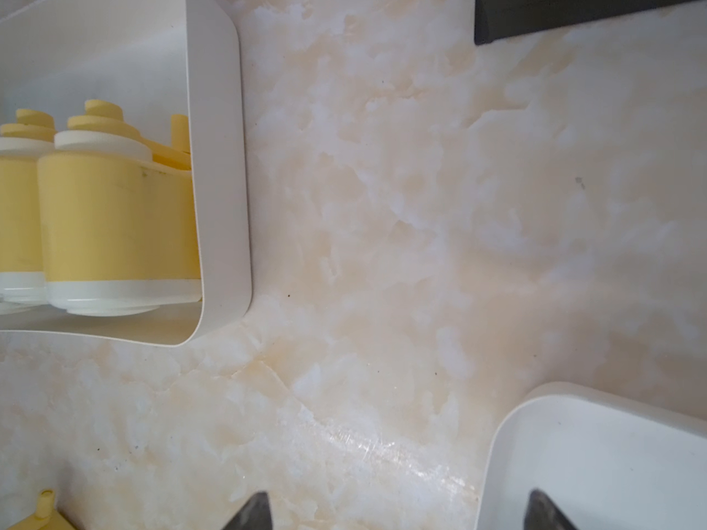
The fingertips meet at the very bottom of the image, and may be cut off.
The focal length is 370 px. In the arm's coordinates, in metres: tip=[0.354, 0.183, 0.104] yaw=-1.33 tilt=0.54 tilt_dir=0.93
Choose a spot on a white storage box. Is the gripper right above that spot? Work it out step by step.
White storage box: pixel (139, 49)
Spot straight below the gripper: (468, 410)
Offset right in the image ≈ -0.220 m
Offset up in the image ≈ 0.201 m
Image right, in the arm's axes = (cos(yaw), sin(yaw)) = (cos(-1.33), sin(-1.33)) = (0.238, -0.971)
Image up, in the arm's axes = (-sin(yaw), cos(yaw)) = (0.971, 0.238)
Move = offset right · image right + offset up · image up = -0.220 · (0.238, -0.971) + 0.201 · (0.971, 0.238) = (0.143, 0.261) m
Goal = tip + move = (0.354, 0.183) + (0.143, 0.261) = (0.497, 0.444) m
Distance to move = √(0.143² + 0.261²) = 0.298 m
Lined up (within 0.02 m)? 0.298 ≥ 0.02, so no
